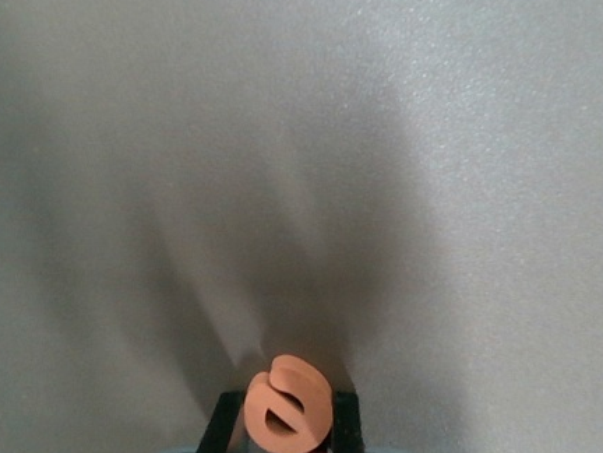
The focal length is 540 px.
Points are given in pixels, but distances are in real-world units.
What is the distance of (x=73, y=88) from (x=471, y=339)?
0.418 ft

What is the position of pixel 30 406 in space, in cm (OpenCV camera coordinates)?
(-8.0, 5.3, 16.3)

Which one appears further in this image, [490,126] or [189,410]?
[189,410]

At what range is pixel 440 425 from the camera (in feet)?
0.504

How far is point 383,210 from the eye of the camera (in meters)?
0.144

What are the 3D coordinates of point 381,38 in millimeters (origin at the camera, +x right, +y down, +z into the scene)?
(21, -48, 137)

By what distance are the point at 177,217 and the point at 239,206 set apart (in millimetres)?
17

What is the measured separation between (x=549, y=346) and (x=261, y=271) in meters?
0.082

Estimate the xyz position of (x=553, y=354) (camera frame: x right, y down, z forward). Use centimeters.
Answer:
(7.0, 3.5, 14.8)

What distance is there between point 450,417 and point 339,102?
0.093 metres

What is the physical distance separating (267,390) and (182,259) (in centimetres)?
4.3

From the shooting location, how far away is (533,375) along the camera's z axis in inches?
5.86

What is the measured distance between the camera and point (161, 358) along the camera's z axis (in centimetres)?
15.7

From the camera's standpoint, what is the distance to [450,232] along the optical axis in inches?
5.67

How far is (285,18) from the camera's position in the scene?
138mm

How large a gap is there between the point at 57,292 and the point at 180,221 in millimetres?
42

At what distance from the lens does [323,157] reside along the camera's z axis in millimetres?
143

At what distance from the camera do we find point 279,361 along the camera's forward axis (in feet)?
0.481

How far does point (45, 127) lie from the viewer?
0.148 m
